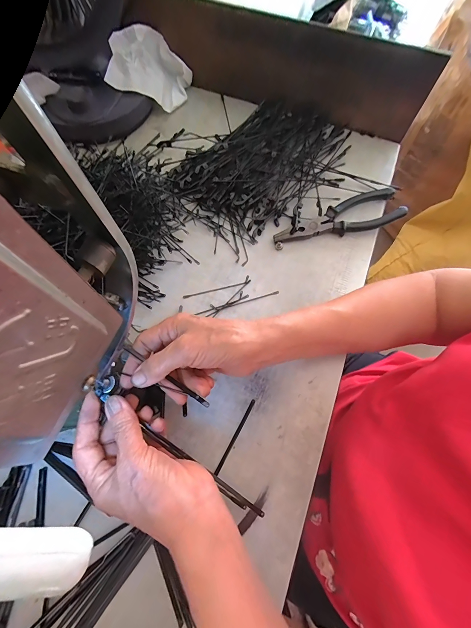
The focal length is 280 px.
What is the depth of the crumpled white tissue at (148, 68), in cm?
44.2
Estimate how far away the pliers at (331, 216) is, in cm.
38.3
